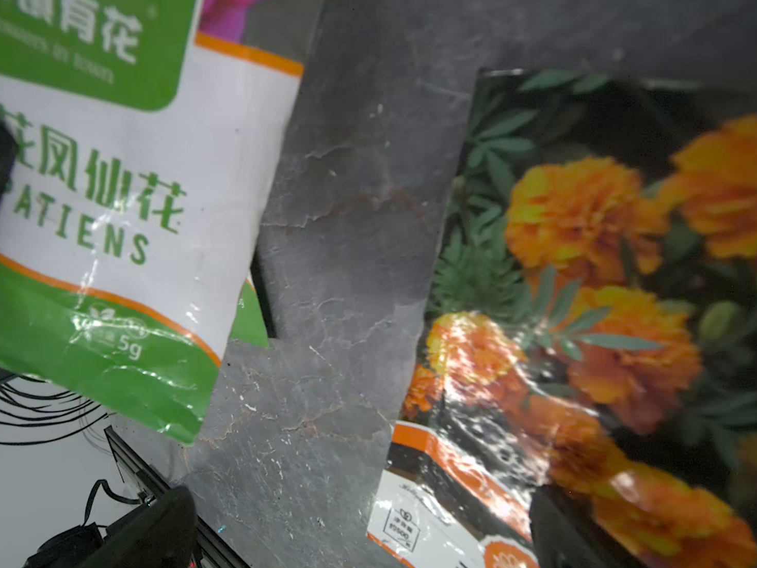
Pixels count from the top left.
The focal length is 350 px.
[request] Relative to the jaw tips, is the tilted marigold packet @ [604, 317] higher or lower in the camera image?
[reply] Higher.
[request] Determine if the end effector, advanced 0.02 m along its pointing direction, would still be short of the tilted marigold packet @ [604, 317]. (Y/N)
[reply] N.
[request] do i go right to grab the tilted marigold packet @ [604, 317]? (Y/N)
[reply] Y.
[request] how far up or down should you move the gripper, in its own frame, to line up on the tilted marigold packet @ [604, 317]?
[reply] Up 0.050 m.
